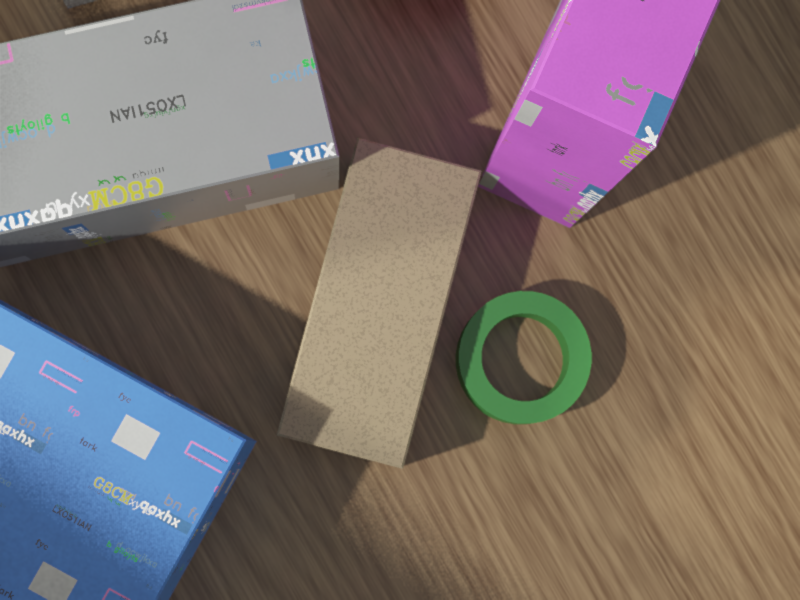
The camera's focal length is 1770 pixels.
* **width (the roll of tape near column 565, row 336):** 1.9 in
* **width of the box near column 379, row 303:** 1.8 in
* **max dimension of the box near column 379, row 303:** 4.2 in
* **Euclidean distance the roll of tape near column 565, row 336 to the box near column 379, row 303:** 2.8 in
